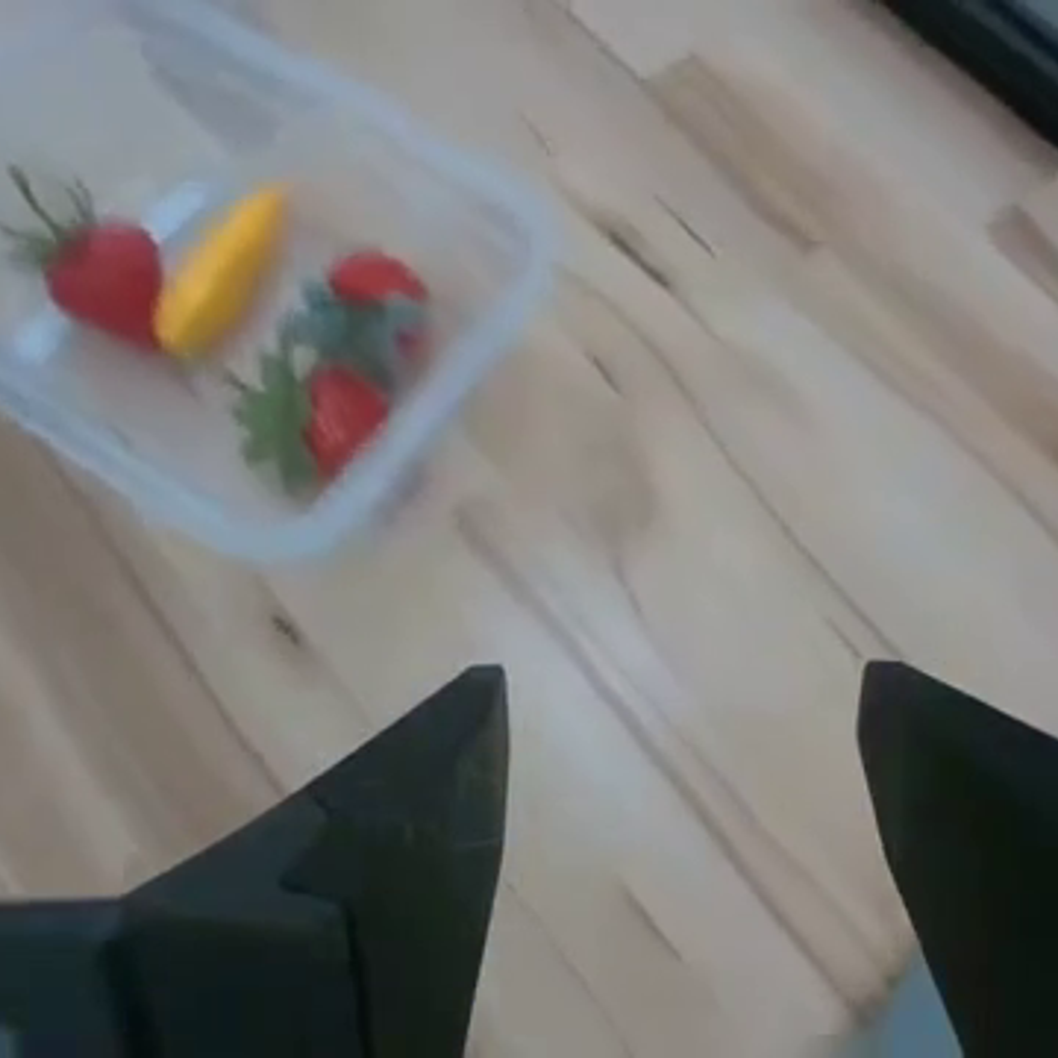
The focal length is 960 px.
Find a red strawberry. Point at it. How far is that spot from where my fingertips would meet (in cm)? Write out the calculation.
Where the fingertips would meet: at (689, 698), depth ≈ 10.9 cm
Red strawberry: at (348, 401), depth ≈ 25.2 cm
Forward = object depth - fingertip depth = 25.2 - 10.9 = 14.3 cm
Right of the fingertips ≈ -7.6 cm
Down from the fingertips ≈ -5.4 cm
Distance = √(forward² + right² + down²) = √(14.3² + (-7.6)² + (-5.4)²) = 17.1 cm
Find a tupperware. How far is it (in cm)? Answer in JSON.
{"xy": [145, 101], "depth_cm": 32.1}
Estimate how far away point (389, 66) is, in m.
0.332
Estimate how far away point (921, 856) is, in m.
0.090
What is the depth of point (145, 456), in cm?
27.2
